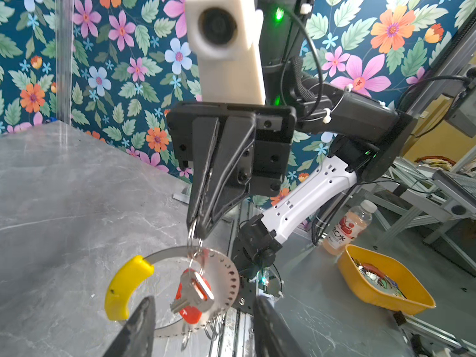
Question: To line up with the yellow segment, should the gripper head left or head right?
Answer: Left.

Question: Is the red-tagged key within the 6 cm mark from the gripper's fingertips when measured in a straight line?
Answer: Yes.

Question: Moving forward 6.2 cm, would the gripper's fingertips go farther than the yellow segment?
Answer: Yes.

